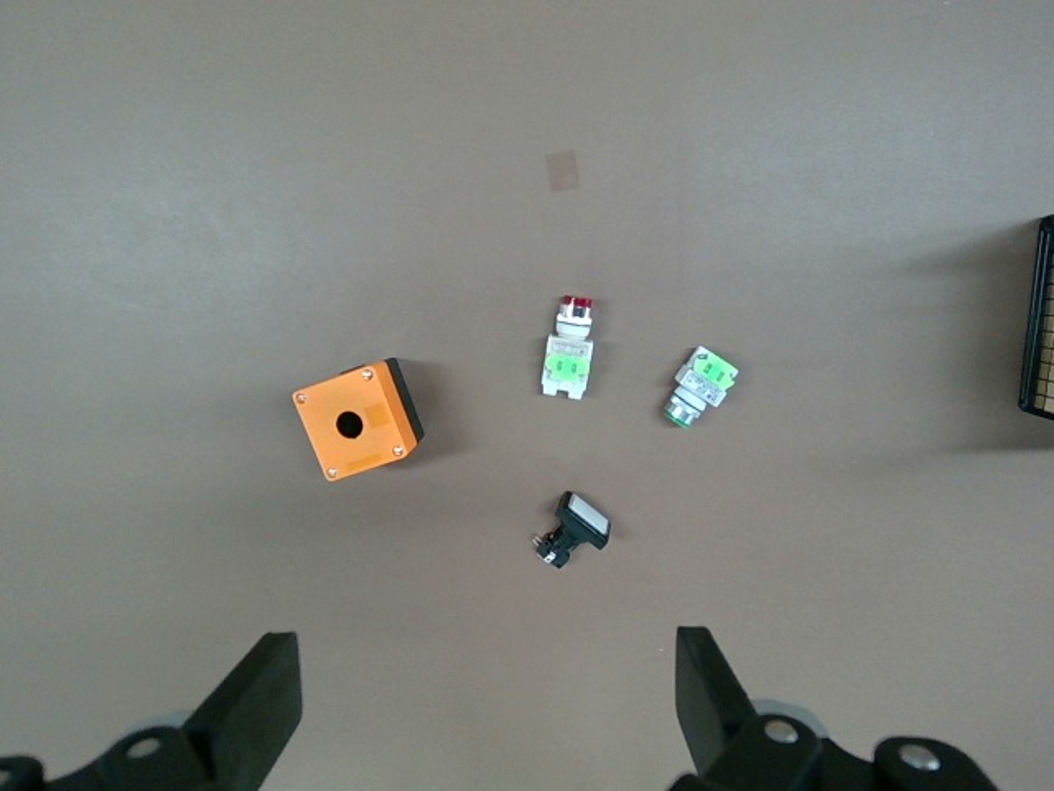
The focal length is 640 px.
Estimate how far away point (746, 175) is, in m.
0.504
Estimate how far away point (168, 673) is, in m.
0.624
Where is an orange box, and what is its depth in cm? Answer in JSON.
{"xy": [359, 419], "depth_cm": 50.8}
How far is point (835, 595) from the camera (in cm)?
56.7
